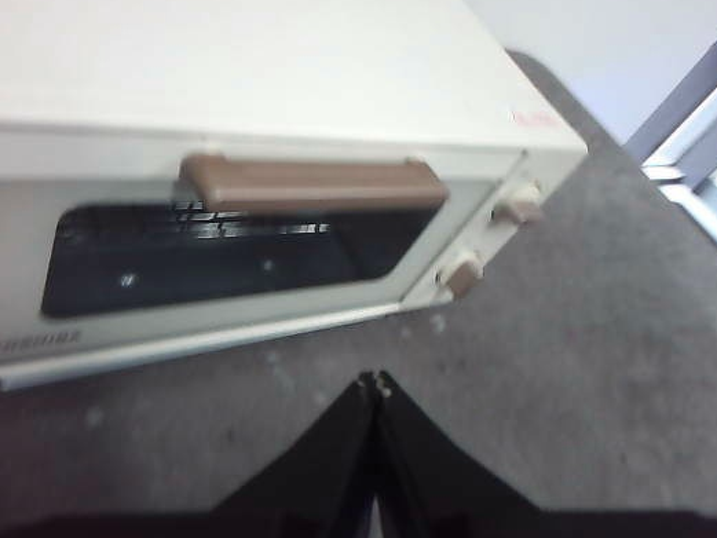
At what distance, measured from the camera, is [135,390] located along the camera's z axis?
0.389m

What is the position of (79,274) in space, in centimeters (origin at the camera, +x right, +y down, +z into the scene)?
(-13.1, 0.3, 29.8)

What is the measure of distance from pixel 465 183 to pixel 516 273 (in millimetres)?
298

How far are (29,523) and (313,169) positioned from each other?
0.746 ft

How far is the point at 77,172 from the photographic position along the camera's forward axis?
0.803 feet

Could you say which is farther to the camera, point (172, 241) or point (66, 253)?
point (172, 241)

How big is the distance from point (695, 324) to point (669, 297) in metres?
0.042

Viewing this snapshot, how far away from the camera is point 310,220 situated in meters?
0.352

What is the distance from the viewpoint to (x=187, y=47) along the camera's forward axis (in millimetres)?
285

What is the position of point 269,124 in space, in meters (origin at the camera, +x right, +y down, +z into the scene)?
(-0.039, -0.063, 0.274)

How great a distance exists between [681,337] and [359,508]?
0.721 m

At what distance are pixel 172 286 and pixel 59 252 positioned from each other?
71 mm

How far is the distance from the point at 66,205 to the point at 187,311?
0.405 feet

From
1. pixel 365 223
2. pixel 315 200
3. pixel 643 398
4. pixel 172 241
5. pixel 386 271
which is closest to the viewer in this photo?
pixel 315 200

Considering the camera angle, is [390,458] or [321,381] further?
[321,381]

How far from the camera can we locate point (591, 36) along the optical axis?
1226 millimetres

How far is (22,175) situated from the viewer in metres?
0.234

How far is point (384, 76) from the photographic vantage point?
351mm

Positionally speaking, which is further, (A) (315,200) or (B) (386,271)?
(B) (386,271)

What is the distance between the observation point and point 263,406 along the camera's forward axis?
0.421m

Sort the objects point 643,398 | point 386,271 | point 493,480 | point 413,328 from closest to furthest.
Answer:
point 493,480 < point 386,271 < point 413,328 < point 643,398

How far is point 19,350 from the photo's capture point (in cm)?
32.5

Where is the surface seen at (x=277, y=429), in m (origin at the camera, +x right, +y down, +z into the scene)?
(-0.053, 0.106, 0.413)
